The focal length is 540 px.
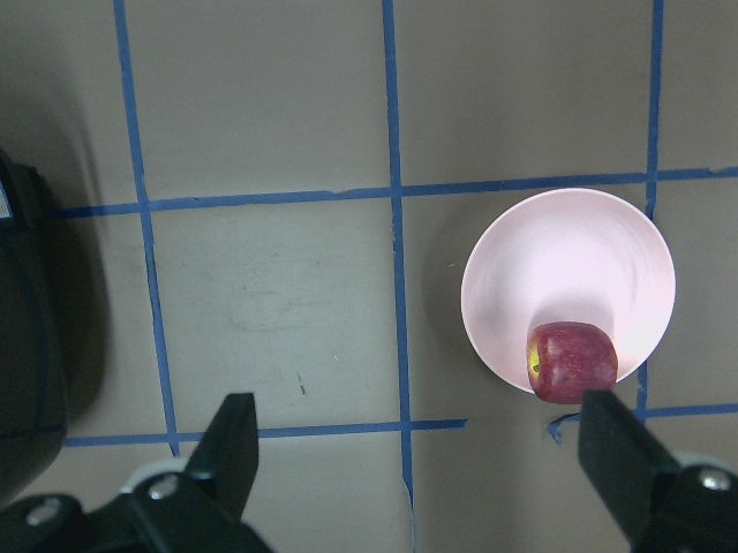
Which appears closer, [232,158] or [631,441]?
[631,441]

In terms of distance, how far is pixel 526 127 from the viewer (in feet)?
1.612

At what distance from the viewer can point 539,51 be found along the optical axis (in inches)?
18.87

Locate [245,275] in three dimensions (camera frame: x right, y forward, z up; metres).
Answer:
(-0.128, 0.516, -0.001)

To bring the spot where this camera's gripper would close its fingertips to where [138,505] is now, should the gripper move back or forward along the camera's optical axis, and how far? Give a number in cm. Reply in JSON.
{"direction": "back", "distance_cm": 6.6}

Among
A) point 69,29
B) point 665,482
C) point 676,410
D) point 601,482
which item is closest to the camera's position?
point 665,482

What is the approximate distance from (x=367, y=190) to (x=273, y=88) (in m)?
0.124

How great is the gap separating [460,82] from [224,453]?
43.9 cm

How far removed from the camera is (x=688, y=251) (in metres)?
0.512

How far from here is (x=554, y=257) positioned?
508 millimetres

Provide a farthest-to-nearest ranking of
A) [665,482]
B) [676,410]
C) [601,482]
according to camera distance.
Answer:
1. [676,410]
2. [601,482]
3. [665,482]

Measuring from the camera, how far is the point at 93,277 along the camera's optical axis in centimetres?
51.6

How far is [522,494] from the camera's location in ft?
1.827

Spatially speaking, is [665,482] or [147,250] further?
[147,250]

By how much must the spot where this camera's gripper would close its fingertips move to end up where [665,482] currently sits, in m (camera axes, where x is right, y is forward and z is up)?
(0.045, -0.053, -0.002)

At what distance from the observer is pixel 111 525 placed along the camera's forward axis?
9.5 centimetres

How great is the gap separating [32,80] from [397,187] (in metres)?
0.343

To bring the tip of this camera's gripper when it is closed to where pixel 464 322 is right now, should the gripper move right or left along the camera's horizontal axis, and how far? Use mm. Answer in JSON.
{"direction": "right", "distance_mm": 67}

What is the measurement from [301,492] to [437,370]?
0.628 feet

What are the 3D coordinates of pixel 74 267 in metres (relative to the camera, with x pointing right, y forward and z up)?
(-0.291, 0.514, 0.006)

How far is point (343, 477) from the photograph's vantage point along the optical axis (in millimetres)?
554

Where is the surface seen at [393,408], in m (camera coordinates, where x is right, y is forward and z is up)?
(0.015, 0.540, -0.134)

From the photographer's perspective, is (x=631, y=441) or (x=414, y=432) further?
(x=414, y=432)

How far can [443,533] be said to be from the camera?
1.855 ft

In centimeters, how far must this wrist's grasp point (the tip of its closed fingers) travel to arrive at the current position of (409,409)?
39.4

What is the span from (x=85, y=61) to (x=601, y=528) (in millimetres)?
680

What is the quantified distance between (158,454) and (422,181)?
0.382 meters
